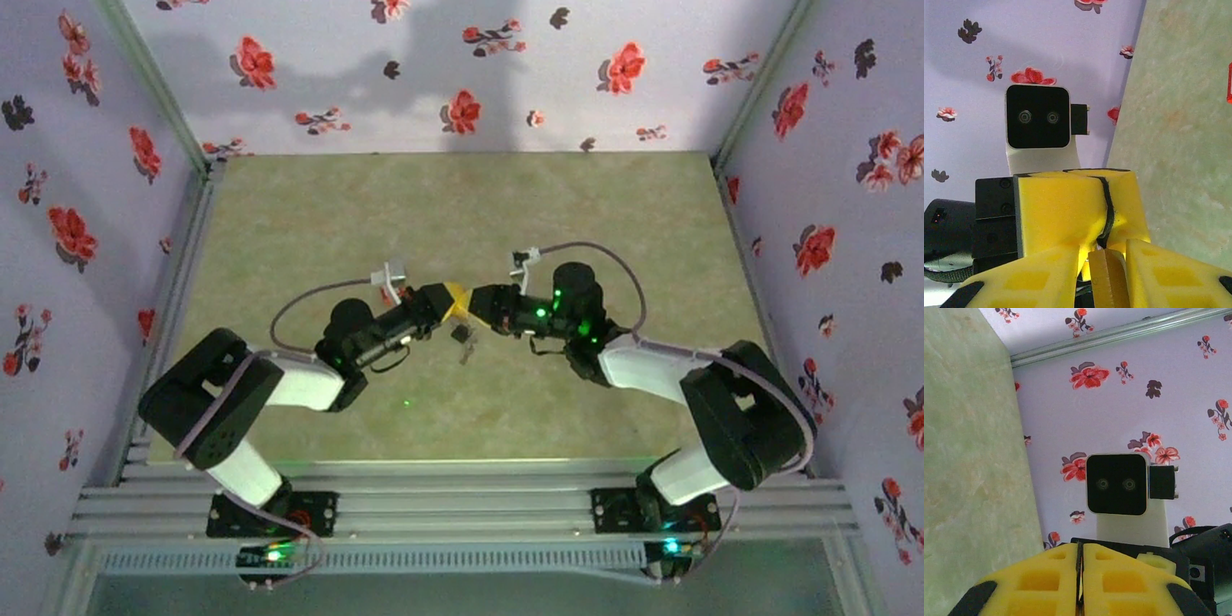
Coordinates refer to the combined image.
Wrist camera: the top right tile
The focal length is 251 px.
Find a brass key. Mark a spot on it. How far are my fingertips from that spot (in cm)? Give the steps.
Where the fingertips would meet: pixel (1100, 252), depth ≈ 9.3 cm
Brass key: pixel (1109, 277), depth ≈ 7.8 cm
Forward = object depth - fingertip depth = 7.8 - 9.3 = -1.5 cm
Right of the fingertips ≈ 0.2 cm
Down from the fingertips ≈ 0.2 cm
Total distance = sqrt(forward^2 + right^2 + down^2) = sqrt((-1.5)^2 + 0.2^2 + 0.2^2) = 1.5 cm
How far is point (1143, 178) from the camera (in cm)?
44.3
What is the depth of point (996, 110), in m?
0.65
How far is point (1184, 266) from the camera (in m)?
0.07
